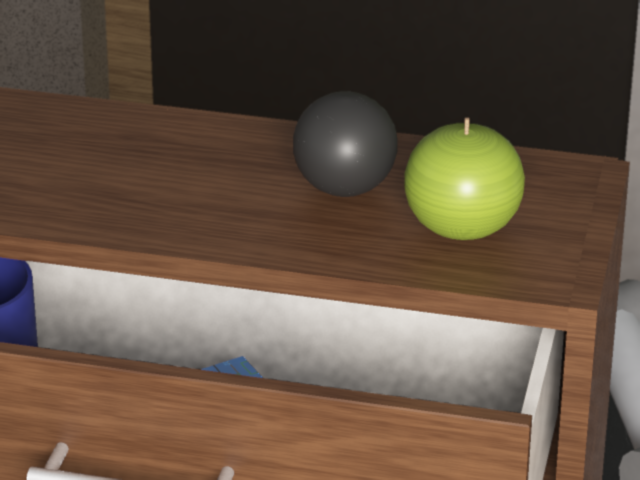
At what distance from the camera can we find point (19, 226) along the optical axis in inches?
56.57

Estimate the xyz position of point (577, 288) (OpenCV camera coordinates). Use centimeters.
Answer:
(15.5, 2.9, 138.0)

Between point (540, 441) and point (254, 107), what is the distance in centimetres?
234.3

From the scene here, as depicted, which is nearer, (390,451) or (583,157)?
(390,451)

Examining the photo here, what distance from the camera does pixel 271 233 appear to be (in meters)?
1.431

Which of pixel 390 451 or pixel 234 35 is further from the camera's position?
pixel 234 35

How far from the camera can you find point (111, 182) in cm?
148.2

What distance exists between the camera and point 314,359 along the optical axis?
1.533m

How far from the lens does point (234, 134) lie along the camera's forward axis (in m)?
1.536

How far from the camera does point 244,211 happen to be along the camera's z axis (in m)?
1.453

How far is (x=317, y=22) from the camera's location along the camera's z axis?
359.8 cm

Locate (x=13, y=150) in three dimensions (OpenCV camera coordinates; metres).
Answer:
(-0.202, -0.059, 1.517)

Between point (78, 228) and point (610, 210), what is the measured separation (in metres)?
0.335

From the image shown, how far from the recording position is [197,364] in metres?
1.557

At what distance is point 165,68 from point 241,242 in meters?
2.334

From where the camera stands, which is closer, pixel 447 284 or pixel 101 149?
pixel 447 284

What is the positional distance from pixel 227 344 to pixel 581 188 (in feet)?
0.854

